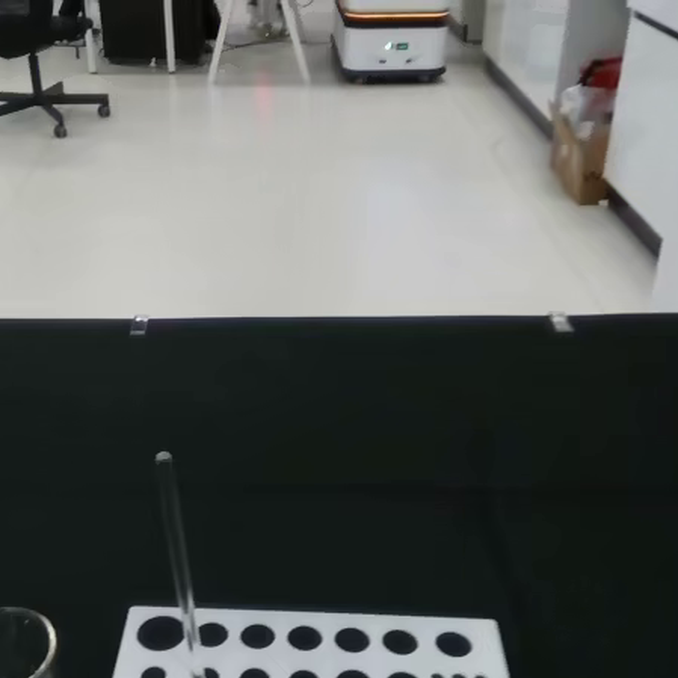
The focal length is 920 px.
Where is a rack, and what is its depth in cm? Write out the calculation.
Position in the image: (311, 671)
Opposite edges: (117, 665), (506, 665)
Apparent span = 506 - 117 = 389 px
Real span ≈ 22.6 cm
Distance from the camera = focal length × real span / apparent span = 920 × 22.6 / 389 = 53.4 cm
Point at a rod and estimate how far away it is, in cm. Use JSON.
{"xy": [177, 562], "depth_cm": 49.2}
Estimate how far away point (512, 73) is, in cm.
393.4
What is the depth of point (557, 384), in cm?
97.0
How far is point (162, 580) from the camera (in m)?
0.72
